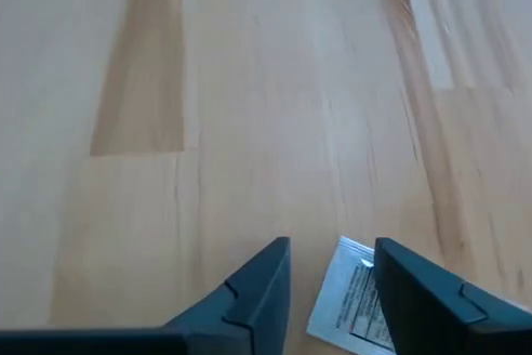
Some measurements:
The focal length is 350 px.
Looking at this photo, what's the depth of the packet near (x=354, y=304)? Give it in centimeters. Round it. 10 cm
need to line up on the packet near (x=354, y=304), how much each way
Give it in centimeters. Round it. right: 1 cm / down: 1 cm
